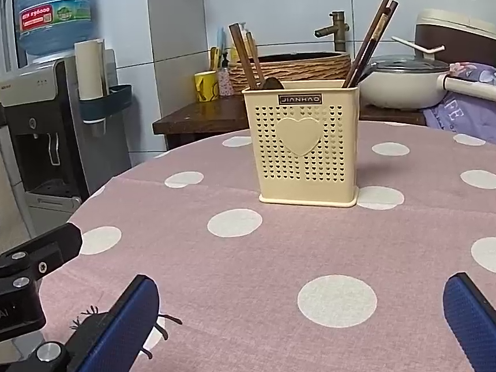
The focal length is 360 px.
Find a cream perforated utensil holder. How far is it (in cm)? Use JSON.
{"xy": [304, 125], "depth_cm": 42.8}
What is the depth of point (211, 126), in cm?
99.1
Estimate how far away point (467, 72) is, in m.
0.88
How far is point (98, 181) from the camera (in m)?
1.00
